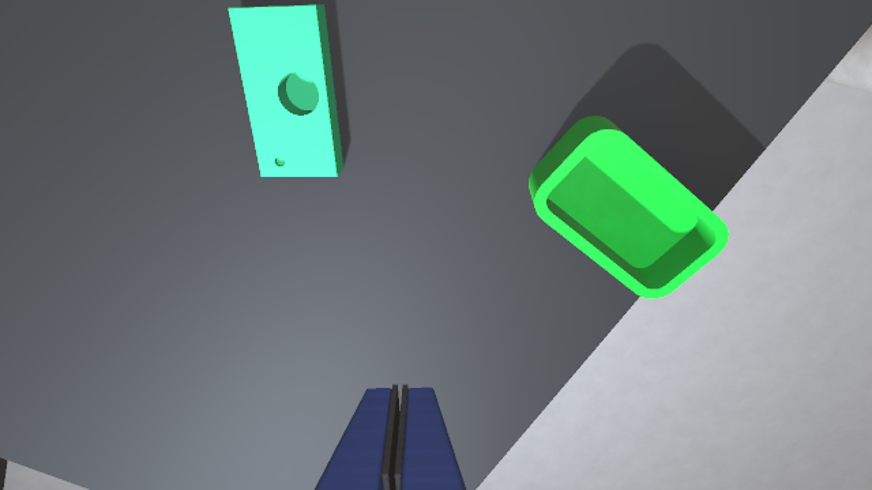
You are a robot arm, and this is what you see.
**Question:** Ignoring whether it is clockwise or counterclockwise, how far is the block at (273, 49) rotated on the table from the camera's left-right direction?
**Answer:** 88°

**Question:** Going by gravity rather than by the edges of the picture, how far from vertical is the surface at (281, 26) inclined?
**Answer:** 90°

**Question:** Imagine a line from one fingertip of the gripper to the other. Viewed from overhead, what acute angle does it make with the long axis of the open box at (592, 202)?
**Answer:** 39°

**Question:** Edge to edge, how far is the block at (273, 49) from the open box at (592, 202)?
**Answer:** 144 mm

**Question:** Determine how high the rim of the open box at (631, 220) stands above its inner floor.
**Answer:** 32 mm

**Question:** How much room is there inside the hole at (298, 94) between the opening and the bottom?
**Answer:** 17 mm

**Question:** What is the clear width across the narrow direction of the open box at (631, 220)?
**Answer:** 62 mm

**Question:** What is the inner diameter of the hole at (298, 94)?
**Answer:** 29 mm

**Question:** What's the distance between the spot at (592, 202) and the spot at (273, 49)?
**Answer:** 253 mm

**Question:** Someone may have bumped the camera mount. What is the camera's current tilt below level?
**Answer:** 63°

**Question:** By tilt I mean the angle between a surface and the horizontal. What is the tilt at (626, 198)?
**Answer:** 0°

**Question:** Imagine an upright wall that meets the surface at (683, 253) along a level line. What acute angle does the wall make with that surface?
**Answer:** 0°

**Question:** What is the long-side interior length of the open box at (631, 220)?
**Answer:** 117 mm

